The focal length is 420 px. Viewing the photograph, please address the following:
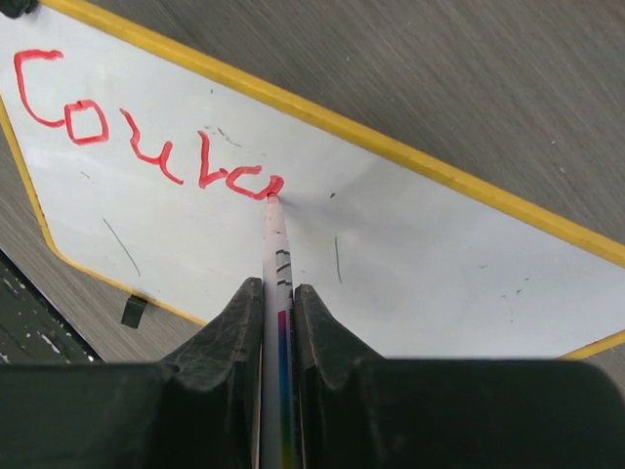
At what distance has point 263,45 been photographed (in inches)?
12.30

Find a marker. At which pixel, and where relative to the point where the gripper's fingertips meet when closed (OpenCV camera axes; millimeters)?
(274, 234), offset (-2, -20, 7)

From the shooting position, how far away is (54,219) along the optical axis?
0.258 meters

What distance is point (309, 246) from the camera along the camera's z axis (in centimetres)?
20.0

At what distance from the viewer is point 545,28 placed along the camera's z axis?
1.027ft

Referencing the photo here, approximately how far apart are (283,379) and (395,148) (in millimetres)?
87

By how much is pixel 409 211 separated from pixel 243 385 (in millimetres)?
110

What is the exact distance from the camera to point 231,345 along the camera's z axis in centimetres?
8.9

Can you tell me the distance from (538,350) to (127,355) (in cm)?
29.4

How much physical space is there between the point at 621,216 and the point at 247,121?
12.23 inches

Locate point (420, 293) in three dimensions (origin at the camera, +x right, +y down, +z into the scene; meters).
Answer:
(0.050, 0.028, 0.201)

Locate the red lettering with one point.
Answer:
[134,140]

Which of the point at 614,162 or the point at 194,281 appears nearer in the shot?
the point at 194,281

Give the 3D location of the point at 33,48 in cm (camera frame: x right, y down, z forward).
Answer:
(-11.1, -7.4, 16.0)

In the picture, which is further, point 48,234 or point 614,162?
point 614,162

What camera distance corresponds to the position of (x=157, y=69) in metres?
0.149

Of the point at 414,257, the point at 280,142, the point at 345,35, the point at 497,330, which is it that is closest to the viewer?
the point at 280,142

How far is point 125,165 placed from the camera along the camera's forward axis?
0.197 m

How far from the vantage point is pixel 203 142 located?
170mm
